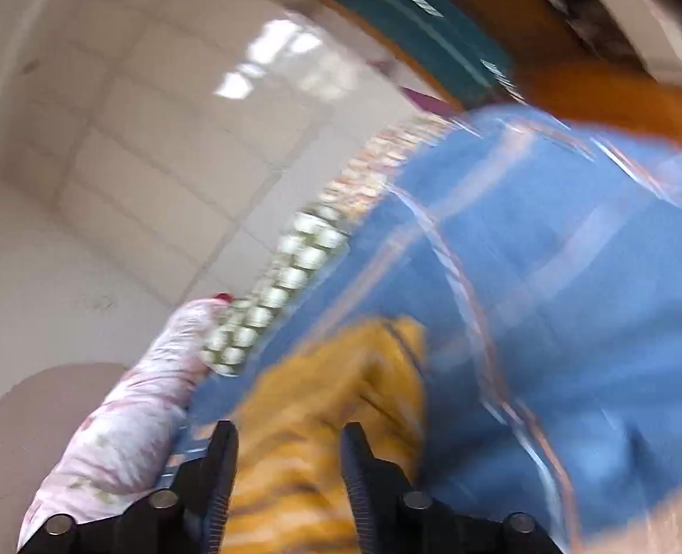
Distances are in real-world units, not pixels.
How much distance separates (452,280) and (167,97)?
7.422 feet

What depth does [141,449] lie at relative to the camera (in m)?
0.671

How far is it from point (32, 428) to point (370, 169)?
183.8 cm

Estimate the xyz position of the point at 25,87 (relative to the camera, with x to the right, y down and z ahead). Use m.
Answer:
(-2.255, -1.646, 1.660)

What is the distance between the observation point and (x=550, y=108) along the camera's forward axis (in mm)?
1661

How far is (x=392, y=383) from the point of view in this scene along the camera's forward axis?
254mm

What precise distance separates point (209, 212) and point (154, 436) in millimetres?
1726

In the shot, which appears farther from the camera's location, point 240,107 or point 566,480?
point 240,107

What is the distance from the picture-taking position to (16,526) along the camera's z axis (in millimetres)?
737

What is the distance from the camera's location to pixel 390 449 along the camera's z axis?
8.06 inches

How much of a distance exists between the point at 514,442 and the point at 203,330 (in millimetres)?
1212

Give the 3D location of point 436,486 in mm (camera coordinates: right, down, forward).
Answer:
(59, 115, 174)

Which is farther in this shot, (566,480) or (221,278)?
(221,278)

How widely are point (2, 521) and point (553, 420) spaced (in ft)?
5.998

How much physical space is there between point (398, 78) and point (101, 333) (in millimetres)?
2658

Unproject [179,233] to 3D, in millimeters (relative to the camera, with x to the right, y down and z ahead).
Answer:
(-1068, -323, 2244)

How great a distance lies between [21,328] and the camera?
4.644 ft

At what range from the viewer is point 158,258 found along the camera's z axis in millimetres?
2314

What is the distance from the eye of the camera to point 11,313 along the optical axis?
4.659 feet

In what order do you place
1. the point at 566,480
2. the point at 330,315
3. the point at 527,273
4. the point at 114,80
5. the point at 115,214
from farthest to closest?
the point at 115,214, the point at 114,80, the point at 330,315, the point at 527,273, the point at 566,480

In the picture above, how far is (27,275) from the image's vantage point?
65.24 inches

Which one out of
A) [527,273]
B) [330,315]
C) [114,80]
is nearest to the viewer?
[527,273]

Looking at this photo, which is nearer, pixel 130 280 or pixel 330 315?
pixel 330 315
